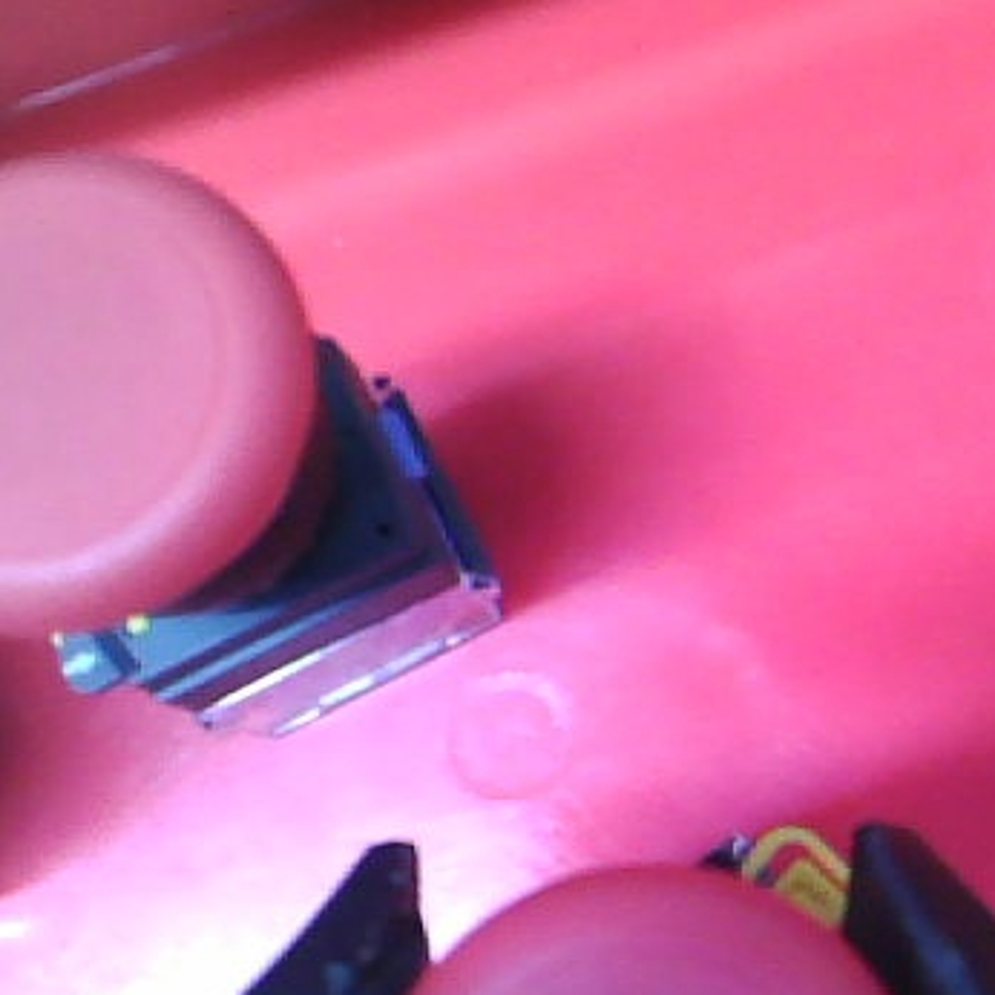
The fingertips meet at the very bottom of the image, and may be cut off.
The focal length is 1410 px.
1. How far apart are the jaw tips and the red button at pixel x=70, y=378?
Around 6.5 cm, I'd say.
